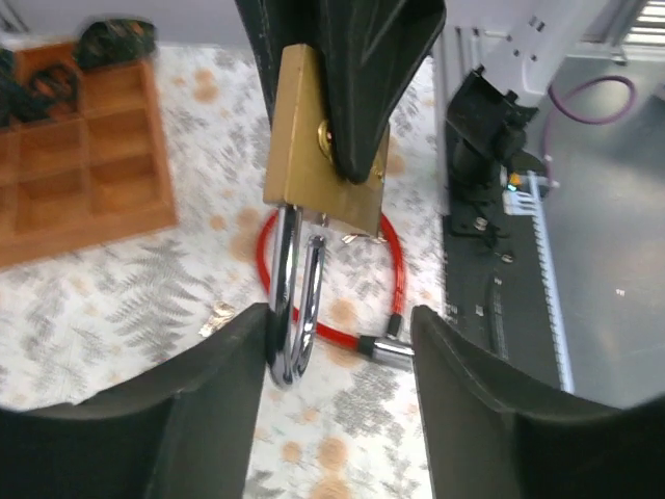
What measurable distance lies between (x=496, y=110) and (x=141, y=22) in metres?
0.545

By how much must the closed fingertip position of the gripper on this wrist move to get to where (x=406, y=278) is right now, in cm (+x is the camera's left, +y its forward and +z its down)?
(-8.5, 37.3, 1.3)

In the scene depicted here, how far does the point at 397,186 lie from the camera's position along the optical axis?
0.588 metres

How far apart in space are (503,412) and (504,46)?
0.465m

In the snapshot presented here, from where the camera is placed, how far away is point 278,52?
14.5cm

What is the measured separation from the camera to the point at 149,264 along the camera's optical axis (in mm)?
536

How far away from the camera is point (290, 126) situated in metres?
0.135

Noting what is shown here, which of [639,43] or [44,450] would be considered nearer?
[44,450]

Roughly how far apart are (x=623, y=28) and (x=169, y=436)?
0.884m

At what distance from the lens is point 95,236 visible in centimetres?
53.3

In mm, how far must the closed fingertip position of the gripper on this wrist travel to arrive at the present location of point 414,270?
390

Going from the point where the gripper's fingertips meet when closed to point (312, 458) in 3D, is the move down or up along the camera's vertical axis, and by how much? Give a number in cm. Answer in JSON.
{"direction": "down", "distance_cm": 18.2}

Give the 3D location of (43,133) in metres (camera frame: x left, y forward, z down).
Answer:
(0.377, 0.591, -0.151)

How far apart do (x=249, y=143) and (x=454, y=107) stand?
0.936ft

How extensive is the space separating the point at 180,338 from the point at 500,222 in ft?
1.316

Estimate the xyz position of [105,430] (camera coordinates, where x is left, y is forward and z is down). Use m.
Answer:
(0.025, 0.049, 0.020)

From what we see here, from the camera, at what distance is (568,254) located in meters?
0.532

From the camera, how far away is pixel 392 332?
0.474 m

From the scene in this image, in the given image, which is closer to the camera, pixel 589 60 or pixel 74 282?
pixel 74 282

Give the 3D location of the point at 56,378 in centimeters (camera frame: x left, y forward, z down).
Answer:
(28.8, 47.1, 13.5)

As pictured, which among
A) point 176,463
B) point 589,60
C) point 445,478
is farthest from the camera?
point 589,60

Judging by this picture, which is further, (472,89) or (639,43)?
(639,43)

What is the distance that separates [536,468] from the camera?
5.4 centimetres

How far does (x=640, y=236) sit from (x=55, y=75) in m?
0.789

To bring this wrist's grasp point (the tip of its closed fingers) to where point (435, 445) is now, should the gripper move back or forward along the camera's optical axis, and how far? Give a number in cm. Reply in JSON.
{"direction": "back", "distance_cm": 3.8}

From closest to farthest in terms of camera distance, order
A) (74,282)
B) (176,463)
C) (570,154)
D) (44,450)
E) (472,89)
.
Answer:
(44,450) < (176,463) < (472,89) < (74,282) < (570,154)

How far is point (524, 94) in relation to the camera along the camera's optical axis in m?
0.438
